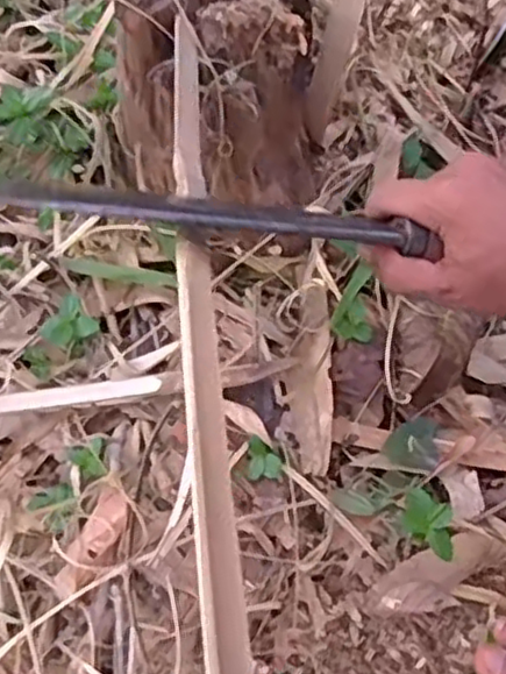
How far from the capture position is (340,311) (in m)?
0.629

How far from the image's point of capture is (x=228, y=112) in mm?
546

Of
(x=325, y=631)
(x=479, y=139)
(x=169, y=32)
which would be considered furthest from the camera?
(x=479, y=139)

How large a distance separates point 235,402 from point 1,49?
429mm

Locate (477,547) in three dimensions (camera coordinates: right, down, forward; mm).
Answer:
(172, 161, 607)

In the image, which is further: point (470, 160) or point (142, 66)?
point (142, 66)

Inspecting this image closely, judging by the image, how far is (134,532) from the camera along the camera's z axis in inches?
23.23

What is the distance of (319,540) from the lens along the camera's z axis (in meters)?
0.610

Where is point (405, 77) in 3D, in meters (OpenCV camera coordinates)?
(0.143, -0.243, 0.726)

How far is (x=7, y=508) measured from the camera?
62.4 centimetres

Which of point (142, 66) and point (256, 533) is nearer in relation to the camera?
point (142, 66)

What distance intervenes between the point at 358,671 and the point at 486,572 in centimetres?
12.3

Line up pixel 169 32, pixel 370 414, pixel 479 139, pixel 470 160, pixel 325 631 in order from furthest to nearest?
pixel 479 139 → pixel 370 414 → pixel 325 631 → pixel 169 32 → pixel 470 160

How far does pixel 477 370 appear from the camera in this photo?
659 mm

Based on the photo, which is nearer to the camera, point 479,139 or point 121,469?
point 121,469

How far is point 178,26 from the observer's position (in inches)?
20.07

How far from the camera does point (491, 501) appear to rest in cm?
61.9

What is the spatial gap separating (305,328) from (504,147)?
0.866ft

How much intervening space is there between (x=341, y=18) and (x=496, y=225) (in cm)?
25.4

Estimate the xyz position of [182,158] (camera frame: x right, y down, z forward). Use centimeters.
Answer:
(-3.8, -9.5, 42.3)

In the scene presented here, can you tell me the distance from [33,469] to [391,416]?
0.956 ft

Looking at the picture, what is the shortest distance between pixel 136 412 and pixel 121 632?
0.541 ft

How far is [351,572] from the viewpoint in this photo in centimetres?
61.0
